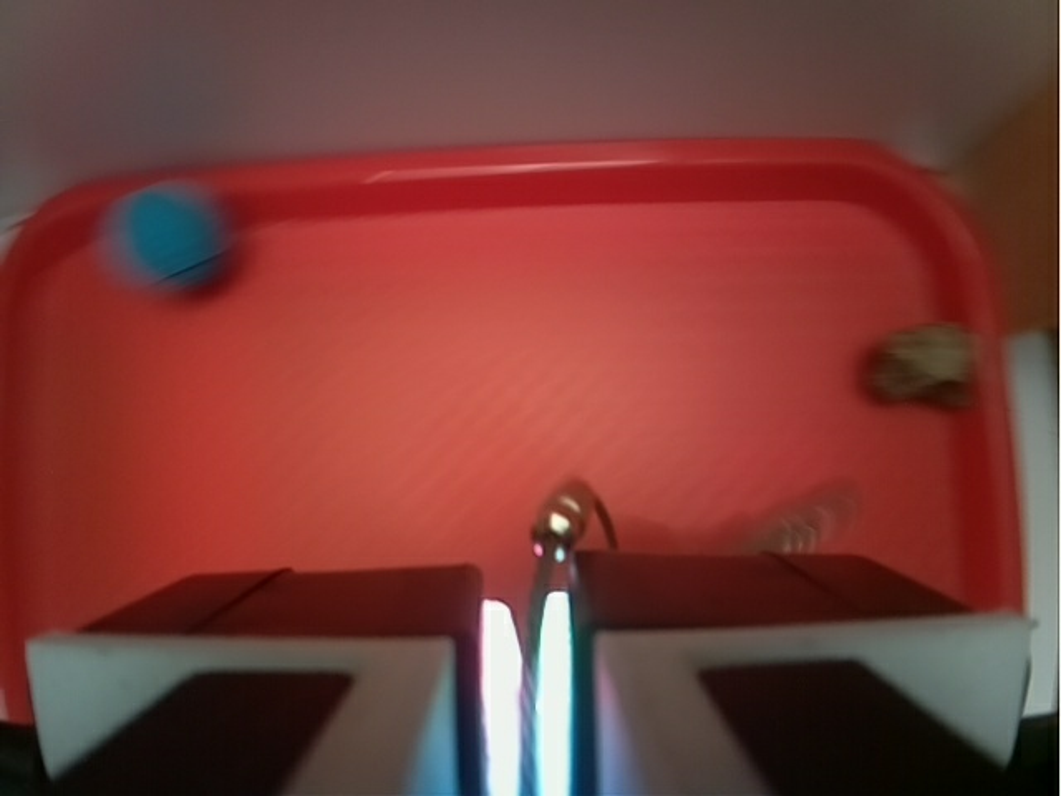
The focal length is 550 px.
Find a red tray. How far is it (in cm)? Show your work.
Pixel: (443, 332)
Opposite edges: (461, 154), (510, 600)
Apparent size = √((510 - 461)² + (600 - 154)²) = 449 px
Actual size ≈ 17.3 cm
Distance = focal length · actual size / apparent size = 550 · 17.3 / 449 = 21.2 cm
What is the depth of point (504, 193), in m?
0.22
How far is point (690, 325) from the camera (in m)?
0.21
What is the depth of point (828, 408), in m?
0.21
